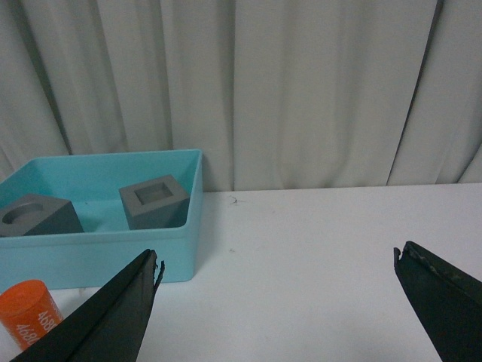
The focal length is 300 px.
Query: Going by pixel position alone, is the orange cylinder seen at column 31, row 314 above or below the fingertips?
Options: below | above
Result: below
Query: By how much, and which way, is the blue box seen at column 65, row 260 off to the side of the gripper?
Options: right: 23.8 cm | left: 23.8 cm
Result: left: 23.8 cm
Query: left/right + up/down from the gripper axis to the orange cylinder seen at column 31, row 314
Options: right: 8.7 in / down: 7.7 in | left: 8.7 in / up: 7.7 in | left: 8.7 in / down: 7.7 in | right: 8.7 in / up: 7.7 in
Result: left: 8.7 in / down: 7.7 in
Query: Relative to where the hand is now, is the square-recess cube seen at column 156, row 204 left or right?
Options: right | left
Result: left
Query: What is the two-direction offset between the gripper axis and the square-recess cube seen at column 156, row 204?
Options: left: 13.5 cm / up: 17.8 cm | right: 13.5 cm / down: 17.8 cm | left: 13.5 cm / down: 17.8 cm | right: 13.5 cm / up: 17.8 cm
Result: left: 13.5 cm / down: 17.8 cm
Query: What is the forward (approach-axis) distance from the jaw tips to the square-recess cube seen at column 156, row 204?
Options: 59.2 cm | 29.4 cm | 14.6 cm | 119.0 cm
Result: 29.4 cm
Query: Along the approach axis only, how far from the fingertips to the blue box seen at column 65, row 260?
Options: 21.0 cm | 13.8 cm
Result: 21.0 cm
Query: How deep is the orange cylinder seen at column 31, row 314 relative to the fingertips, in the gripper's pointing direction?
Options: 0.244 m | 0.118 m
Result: 0.118 m
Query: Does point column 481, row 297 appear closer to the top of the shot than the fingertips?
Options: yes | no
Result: no
